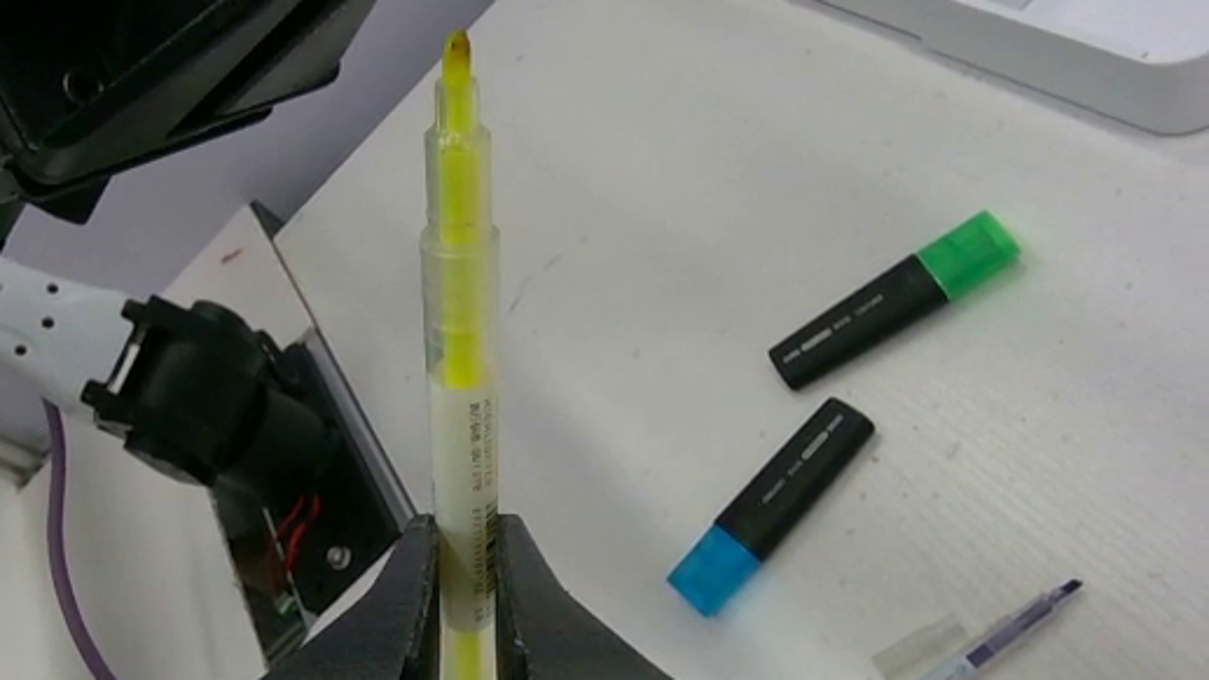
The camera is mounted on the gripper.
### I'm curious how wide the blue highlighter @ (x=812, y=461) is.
2.4 cm

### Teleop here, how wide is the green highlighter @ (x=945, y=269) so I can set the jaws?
2.5 cm

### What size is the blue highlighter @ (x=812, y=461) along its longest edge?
10.3 cm

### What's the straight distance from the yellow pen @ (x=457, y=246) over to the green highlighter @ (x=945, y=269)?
32.9 cm

